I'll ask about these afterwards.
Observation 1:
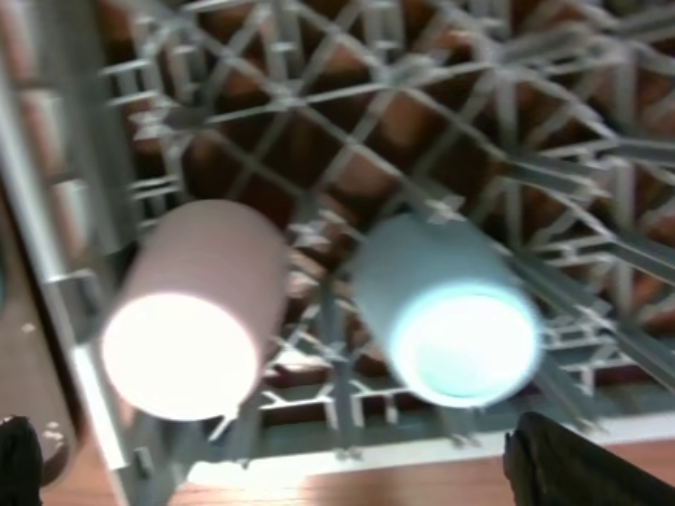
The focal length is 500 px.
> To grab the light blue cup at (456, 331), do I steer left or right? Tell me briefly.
Should be right.
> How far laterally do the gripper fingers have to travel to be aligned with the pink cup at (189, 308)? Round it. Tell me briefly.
Maybe 3 cm left.
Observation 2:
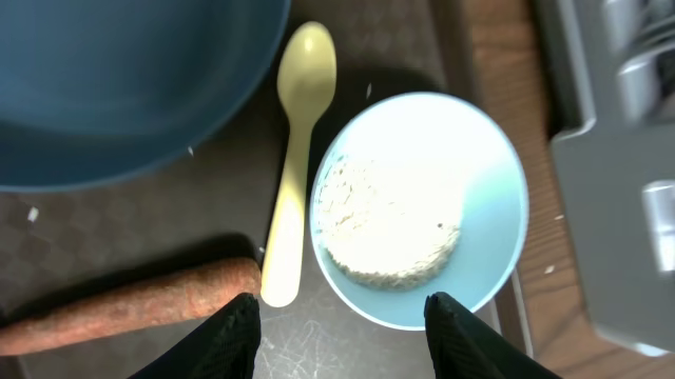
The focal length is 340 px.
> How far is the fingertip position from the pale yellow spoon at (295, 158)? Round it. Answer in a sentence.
I'd put it at 11 cm.
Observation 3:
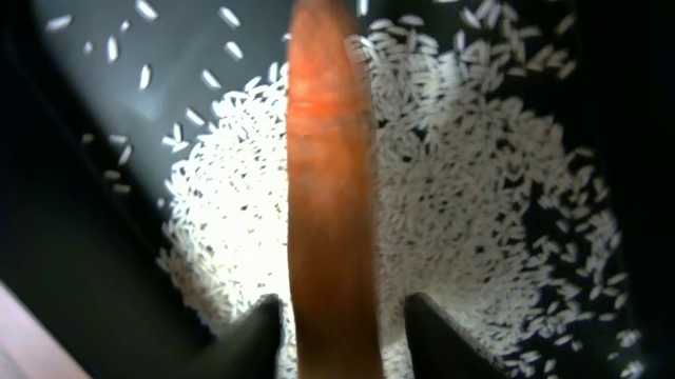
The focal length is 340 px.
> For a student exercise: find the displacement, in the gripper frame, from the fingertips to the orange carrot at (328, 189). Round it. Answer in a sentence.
It needs 0 cm left, 3 cm up and 1 cm forward.
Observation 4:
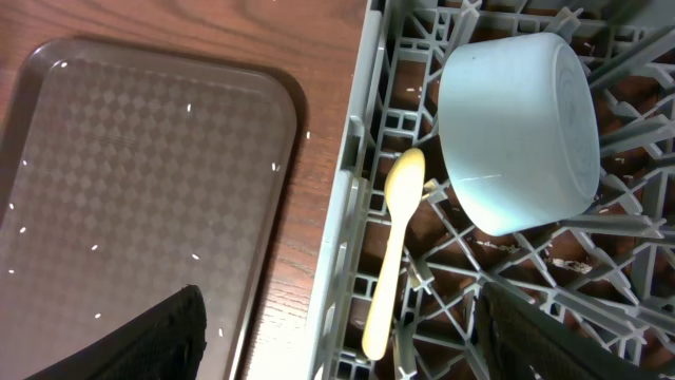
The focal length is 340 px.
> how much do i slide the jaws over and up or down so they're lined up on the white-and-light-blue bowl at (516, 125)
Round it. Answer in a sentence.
Move 9 cm right and 3 cm up.
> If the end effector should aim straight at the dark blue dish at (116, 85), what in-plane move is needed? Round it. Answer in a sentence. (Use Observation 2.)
12 cm left and 4 cm up should do it.
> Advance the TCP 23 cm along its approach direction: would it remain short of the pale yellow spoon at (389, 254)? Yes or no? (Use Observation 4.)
No.
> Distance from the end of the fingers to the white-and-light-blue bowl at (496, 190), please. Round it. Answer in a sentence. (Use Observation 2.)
It measures 14 cm.
